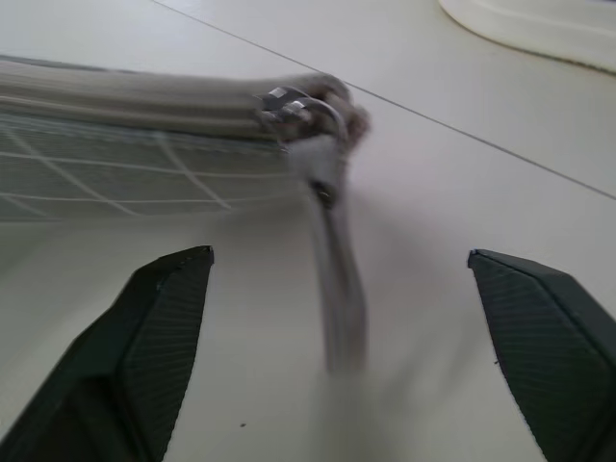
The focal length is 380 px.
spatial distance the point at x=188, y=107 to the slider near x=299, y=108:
2.7 centimetres
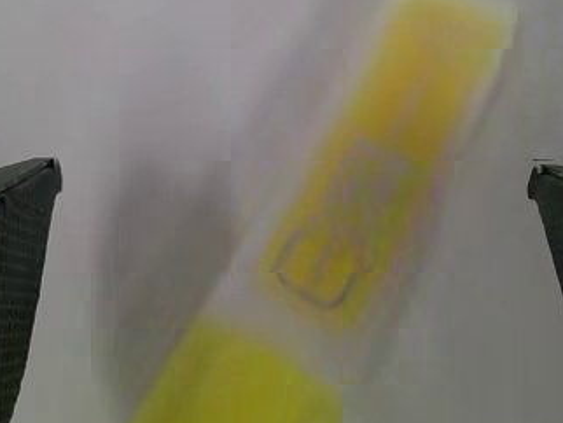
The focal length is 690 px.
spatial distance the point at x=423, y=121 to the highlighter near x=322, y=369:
4.5 centimetres
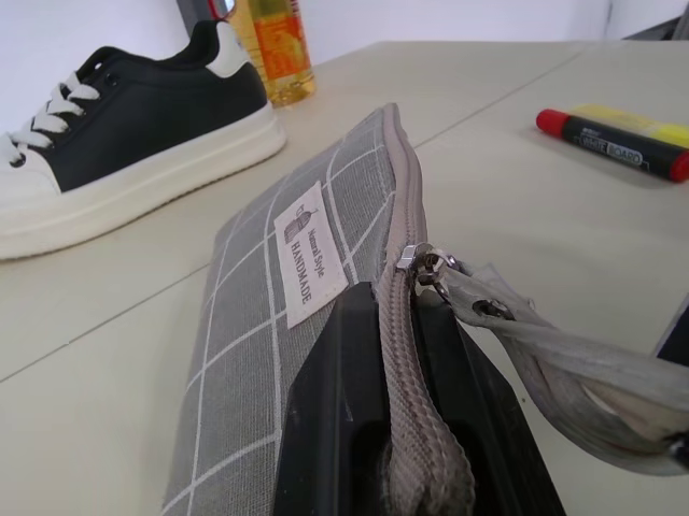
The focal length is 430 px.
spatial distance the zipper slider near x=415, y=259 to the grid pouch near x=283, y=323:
6.2 centimetres
